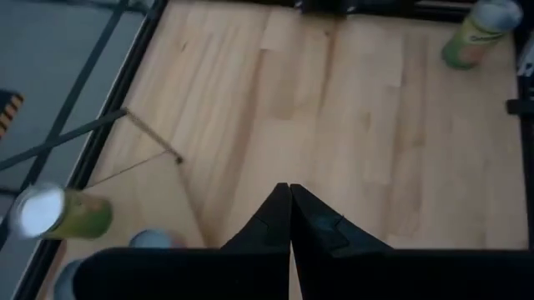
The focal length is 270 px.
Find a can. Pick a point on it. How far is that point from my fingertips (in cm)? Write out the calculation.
Where the fingertips would meet: at (293, 199), depth ~ 11.0 cm
Can: at (494, 17), depth ~ 41.6 cm
Ahead = object depth - fingertip depth = 41.6 - 11.0 = 30.6 cm
Right of the fingertips ~ 34.0 cm
Down from the fingertips ~ -22.9 cm
Total distance = sqrt(ahead**2 + right**2 + down**2) = sqrt(30.6**2 + 34.0**2 + (-22.9)**2) = 51.2 cm
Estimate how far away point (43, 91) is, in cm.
165.8
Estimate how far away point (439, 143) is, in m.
0.457
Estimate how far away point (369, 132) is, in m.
0.475
